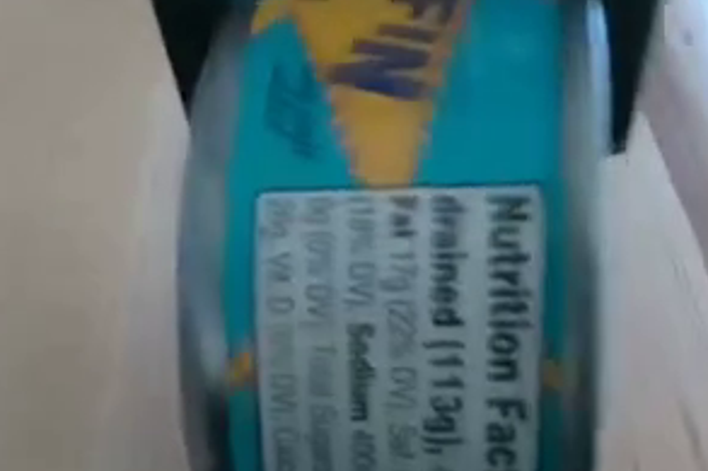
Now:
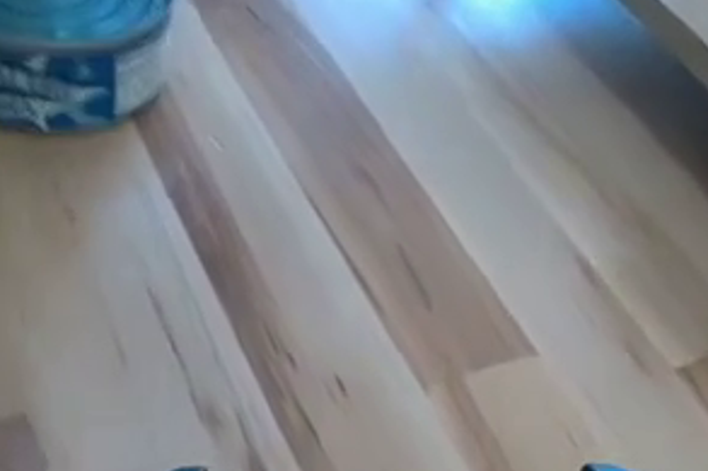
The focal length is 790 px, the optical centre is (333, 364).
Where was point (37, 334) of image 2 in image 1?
hidden
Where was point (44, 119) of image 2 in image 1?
hidden
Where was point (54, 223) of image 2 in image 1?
hidden
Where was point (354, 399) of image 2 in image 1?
out of view
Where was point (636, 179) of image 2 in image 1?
out of view
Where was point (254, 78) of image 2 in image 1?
out of view
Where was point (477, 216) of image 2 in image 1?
out of view
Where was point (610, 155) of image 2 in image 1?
out of view
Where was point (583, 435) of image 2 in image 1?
out of view
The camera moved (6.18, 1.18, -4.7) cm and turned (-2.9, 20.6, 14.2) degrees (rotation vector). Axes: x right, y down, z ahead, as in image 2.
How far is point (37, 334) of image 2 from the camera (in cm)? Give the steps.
Same point in image 1: hidden, so can't triangulate
Depth ≈ 20.4 cm
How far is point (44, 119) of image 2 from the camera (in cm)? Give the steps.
Same point in image 1: hidden, so can't triangulate
Depth ≈ 24.3 cm
